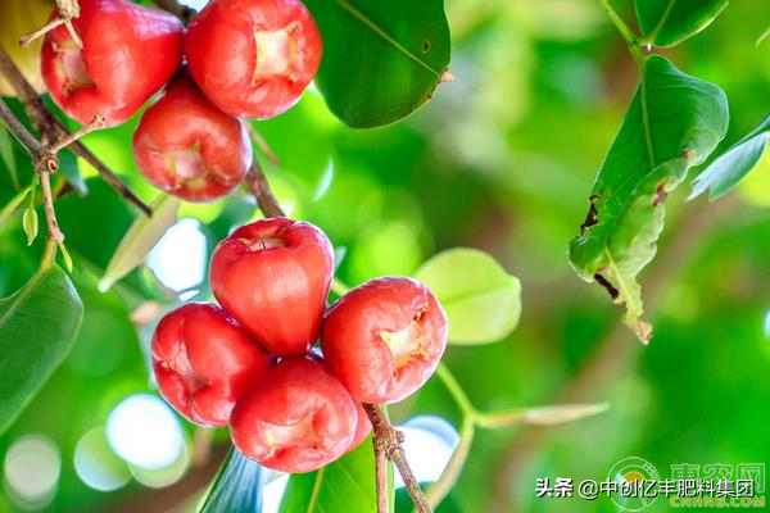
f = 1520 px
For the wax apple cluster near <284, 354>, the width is 0.11 meters.
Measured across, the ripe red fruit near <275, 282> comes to 0.05 meters.
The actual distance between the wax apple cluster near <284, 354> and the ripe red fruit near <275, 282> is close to 0.03 meters.
